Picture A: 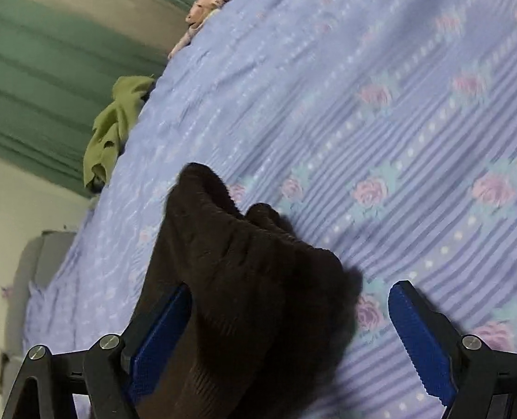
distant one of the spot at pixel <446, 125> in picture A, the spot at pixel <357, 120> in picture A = spot at pixel <357, 120> in picture A
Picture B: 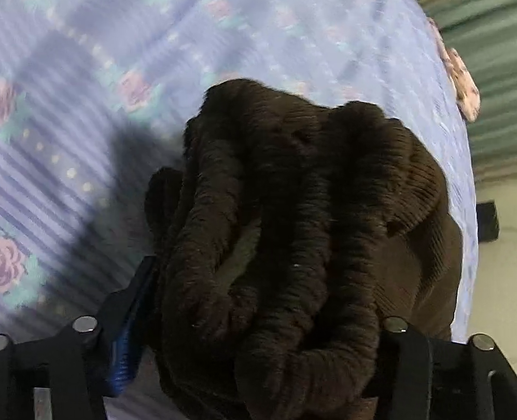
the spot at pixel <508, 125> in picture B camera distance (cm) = 177.7
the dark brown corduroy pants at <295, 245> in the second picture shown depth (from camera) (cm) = 8.7
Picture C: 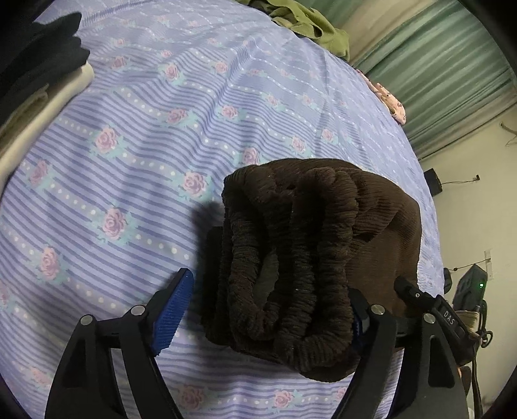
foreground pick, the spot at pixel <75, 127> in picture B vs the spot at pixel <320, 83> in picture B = spot at pixel <75, 127> in picture B
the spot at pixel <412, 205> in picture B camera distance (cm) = 9.6
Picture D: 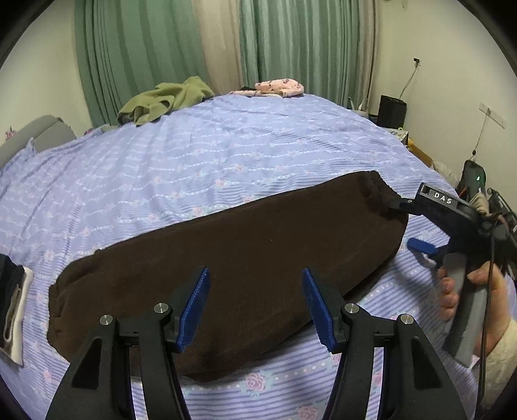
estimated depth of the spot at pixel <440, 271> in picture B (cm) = 10.6
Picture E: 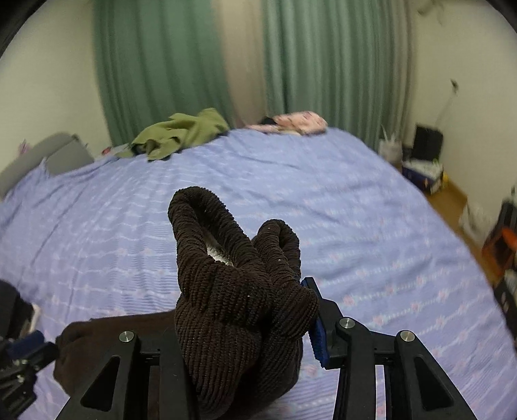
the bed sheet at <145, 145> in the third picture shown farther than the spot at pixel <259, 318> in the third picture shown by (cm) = 4.7
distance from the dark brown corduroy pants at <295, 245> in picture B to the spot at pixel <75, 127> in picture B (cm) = 10.4
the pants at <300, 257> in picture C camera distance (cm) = 8.7
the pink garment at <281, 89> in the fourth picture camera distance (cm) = 96.5
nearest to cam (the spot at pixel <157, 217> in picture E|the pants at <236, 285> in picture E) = pants at <236, 285> in picture E
